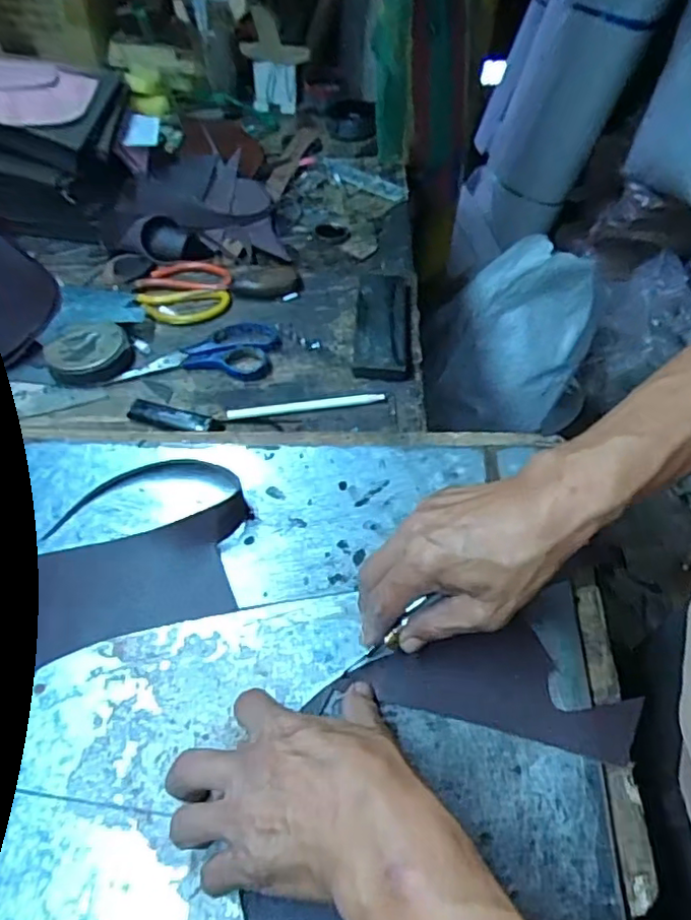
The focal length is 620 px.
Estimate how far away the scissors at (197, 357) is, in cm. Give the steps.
Edge pixels: (121, 374), (269, 371)
Physical size across the line of sight ≈ 14.6 cm
Apparent size = √((269 - 121)² + (374 - 371)²) = 148 px
Depth = focal length × physical size / apparent size = 620 × 14.6 / 148 = 61.2 cm
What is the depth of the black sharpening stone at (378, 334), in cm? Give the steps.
Edge pixels: (382, 274), (382, 380)
Physical size across the line of sight ≈ 10.9 cm
Apparent size = 380 - 274 = 106 px
Depth = focal length × physical size / apparent size = 620 × 10.9 / 106 = 63.8 cm
